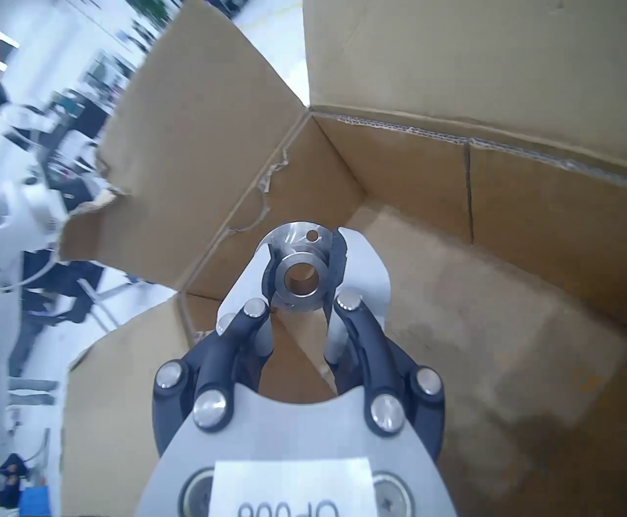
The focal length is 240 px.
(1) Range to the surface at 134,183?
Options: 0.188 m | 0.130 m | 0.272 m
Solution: 0.188 m
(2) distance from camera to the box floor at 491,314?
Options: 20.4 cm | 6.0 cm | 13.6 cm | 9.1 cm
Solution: 20.4 cm
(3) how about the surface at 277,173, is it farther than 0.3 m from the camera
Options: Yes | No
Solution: No
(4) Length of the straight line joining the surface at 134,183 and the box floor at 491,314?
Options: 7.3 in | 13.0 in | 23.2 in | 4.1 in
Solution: 13.0 in
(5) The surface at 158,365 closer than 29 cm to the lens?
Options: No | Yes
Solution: Yes
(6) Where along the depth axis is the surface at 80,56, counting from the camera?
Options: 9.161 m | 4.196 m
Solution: 4.196 m
